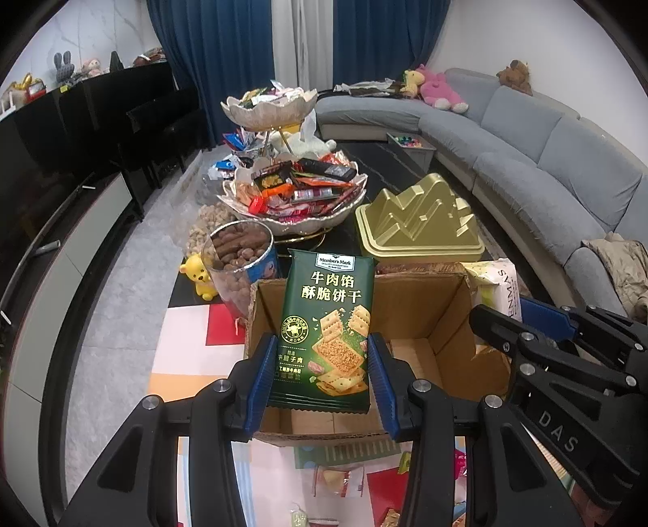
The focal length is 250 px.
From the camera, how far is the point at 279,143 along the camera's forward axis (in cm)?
71.7

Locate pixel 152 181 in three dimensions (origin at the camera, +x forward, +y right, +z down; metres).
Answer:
(1.567, -1.361, -0.759)

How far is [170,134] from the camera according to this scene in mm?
1313

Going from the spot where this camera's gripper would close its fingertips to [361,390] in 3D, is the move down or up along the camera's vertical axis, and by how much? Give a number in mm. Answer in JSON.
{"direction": "down", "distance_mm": 19}

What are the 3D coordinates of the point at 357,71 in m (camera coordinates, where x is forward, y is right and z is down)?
(1.811, 0.348, -1.996)

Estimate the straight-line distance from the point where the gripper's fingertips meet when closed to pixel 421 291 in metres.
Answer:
0.169

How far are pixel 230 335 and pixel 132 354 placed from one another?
0.744 m

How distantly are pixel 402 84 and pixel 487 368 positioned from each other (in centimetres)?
239.0

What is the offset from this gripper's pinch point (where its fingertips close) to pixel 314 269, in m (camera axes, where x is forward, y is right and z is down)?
(0.000, -0.003, -0.038)

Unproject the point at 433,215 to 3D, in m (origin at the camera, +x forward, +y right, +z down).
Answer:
(0.315, 0.156, -0.083)

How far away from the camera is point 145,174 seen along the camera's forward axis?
1410mm

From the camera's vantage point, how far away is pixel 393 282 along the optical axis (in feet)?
0.803

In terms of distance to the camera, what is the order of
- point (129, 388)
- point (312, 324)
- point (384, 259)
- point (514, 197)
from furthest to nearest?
point (514, 197), point (129, 388), point (384, 259), point (312, 324)

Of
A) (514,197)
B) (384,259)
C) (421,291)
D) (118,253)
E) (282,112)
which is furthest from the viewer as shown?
(118,253)

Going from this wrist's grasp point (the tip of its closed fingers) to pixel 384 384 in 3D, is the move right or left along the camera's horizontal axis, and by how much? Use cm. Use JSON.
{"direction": "right", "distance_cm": 2.3}

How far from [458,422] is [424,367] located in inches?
11.37

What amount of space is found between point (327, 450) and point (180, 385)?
234mm

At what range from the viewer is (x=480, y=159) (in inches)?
37.62

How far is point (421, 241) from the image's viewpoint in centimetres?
33.2

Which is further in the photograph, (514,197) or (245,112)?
(514,197)

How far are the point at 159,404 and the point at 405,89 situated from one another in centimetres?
248.6

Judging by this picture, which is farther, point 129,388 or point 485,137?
point 485,137

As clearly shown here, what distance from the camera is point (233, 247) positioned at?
1.073 ft

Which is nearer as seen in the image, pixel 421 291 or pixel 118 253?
pixel 421 291

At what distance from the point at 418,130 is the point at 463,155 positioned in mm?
590

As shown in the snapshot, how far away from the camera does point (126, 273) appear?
1.029m

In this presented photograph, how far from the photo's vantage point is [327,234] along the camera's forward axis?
20.39 inches
